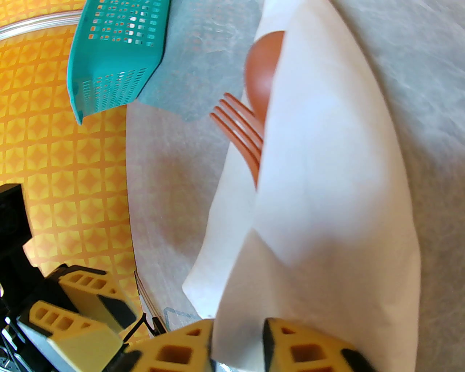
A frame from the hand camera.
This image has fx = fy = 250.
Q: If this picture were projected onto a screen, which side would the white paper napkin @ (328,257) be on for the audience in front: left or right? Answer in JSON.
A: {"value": "right"}
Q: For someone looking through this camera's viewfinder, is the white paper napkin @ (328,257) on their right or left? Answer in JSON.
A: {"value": "right"}
